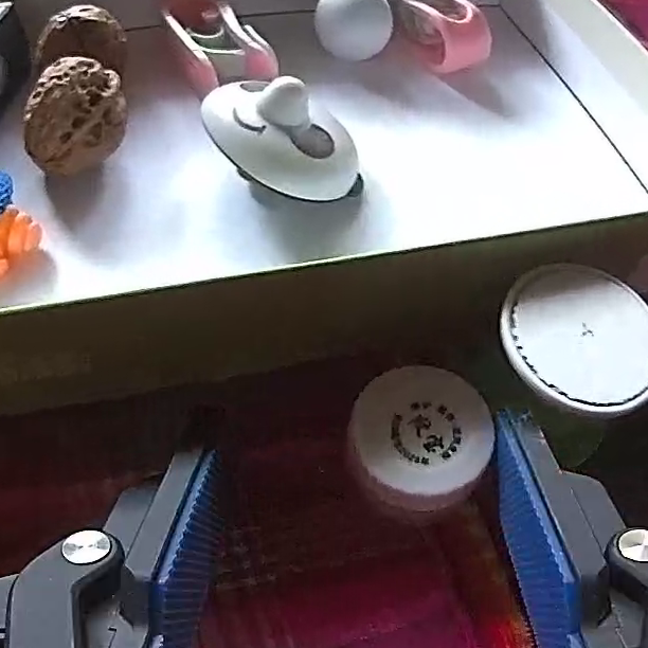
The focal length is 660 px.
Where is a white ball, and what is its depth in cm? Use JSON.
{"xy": [355, 19], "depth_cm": 20.0}
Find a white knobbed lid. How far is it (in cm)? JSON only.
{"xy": [284, 144], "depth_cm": 15.2}
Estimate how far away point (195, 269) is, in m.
0.152
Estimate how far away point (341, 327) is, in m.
0.128
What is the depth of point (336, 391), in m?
0.137
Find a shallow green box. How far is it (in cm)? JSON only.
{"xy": [46, 372], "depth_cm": 11.2}
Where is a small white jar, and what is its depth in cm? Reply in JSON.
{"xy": [418, 437], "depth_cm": 11.4}
